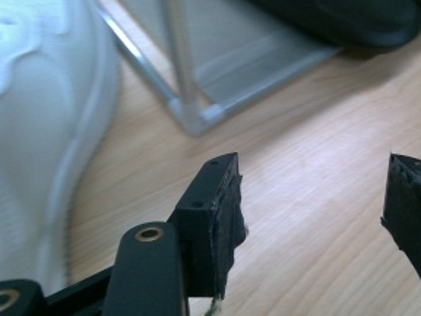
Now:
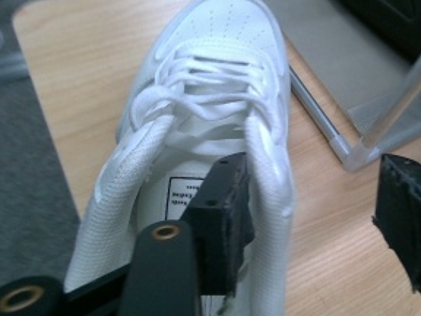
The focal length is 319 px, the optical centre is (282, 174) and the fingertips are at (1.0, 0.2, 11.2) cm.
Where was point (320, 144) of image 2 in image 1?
[162, 112]
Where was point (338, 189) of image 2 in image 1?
[179, 157]
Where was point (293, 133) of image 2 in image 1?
[126, 105]
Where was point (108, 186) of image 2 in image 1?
out of view
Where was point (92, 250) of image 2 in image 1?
out of view
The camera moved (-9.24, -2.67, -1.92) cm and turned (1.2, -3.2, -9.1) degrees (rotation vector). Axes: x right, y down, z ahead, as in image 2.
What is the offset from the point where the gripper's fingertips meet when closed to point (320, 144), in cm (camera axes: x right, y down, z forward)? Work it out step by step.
In image 1: (162, 112)
Lens distortion: small
Corrected for the turn = (162, 112) rotated by (-1.2, 3.2, 9.1) degrees = (193, 104)
Shift in x = 193 - 320 = -127 px
Pixels from centre = 193 - 282 = -89 px
Depth = (focal length · move right - pixels from centre · move ahead) / shift = (319 · (-9.24) - (-89) · (-1.92)) / (-127) = (-2947.56 - 170.88) / (-127) = -3118.44 / (-127) = 24.6 cm
Right of the camera = (x - centre x) · depth / focal length = (320 - 282) · 24.6 / 319 = 2.9 cm
Down from the camera = (y - centre y) · depth / focal length = (144 - 174) · 24.6 / 319 = -2.3 cm
Offset = (right, down, depth) - fingertips = (2.9, -2.3, 24.6) - (1.0, 0.2, 11.2) = (1.9, -2.5, 13.4) cm
If I closed now, would that point be between the fingertips? no
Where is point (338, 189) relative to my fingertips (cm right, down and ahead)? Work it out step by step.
In image 1: (179, 157)
Lens distortion: small
Corrected for the turn = (179, 157) rotated by (-1.2, 3.2, 9.1) degrees = (202, 149)
Shift in x = 202 - 338 = -136 px
Pixels from centre = 202 - 282 = -80 px
Depth = (focal length · move right - pixels from centre · move ahead) / shift = (319 · (-9.24) - (-80) · (-1.92)) / (-136) = (-2947.56 - 153.6) / (-136) = -3101.16 / (-136) = 22.8 cm
Right of the camera = (x - centre x) · depth / focal length = (338 - 282) · 22.8 / 319 = 4.0 cm
Down from the camera = (y - centre y) · depth / focal length = (189 - 174) · 22.8 / 319 = 1.1 cm
Offset = (right, down, depth) - fingertips = (4.0, 1.1, 22.8) - (1.0, 0.2, 11.2) = (3.0, 0.9, 11.6) cm
If I closed now, would that point be between the fingertips? no
